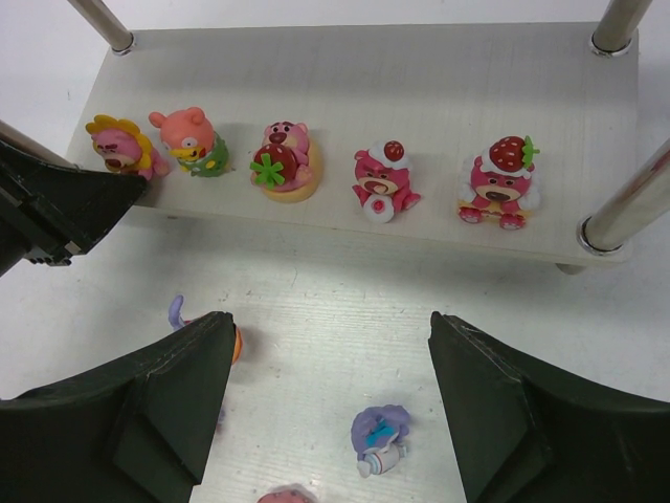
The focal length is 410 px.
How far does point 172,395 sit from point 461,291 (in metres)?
0.29

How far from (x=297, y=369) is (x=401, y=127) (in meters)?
0.22

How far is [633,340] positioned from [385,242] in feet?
0.67

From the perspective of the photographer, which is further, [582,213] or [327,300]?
[327,300]

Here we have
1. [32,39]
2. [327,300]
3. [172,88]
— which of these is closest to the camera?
[327,300]

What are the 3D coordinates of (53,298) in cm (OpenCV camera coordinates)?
(-29.8, 5.2, 43.6)

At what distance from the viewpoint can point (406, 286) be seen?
358 millimetres

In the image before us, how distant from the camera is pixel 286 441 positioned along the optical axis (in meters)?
0.34

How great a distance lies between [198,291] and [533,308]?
0.30 m

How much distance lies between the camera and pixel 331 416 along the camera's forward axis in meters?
0.34

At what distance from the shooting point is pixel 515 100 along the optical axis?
314 mm

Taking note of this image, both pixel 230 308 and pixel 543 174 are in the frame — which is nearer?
pixel 543 174

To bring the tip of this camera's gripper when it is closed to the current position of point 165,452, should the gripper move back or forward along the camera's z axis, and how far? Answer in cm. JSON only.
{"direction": "back", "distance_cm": 5.9}

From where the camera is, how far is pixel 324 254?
1.257 feet

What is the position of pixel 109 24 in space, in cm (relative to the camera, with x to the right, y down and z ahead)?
(-22.4, -22.6, 40.9)

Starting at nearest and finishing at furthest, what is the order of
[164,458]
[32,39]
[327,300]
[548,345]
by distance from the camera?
[164,458] → [548,345] → [327,300] → [32,39]

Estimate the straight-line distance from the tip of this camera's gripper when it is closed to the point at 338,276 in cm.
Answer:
22.5

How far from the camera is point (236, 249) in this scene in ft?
1.33

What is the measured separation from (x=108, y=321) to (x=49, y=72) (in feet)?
1.20

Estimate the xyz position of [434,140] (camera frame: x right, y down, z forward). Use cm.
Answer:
(7.9, -8.4, 31.8)

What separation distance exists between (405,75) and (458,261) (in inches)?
6.36

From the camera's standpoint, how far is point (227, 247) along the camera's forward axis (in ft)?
1.33

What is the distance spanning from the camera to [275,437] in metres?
0.35

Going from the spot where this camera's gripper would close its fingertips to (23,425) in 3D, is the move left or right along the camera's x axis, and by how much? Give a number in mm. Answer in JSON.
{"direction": "left", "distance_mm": 34}

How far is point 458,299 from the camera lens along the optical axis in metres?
0.34

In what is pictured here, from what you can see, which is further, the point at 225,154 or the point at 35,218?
the point at 225,154

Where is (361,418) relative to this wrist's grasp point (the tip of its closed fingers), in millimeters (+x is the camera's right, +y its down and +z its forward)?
(23, 101, 142)
